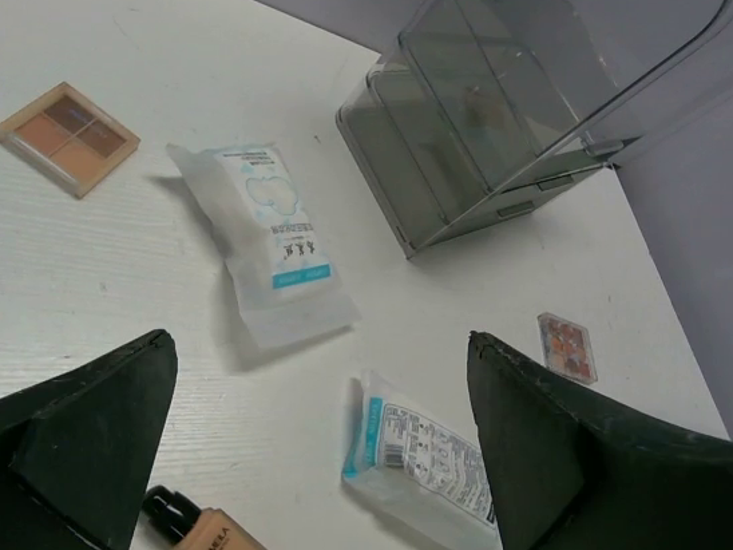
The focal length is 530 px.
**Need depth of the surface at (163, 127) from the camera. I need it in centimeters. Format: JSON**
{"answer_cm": 41.6}

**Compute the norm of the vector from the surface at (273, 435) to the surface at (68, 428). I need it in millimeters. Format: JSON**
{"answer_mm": 281}

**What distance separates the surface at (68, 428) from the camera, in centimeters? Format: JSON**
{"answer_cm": 8.9}

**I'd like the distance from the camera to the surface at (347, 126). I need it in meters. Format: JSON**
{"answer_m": 0.528}

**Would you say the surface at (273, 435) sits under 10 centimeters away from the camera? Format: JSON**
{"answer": false}

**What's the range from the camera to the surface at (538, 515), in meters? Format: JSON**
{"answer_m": 0.096}

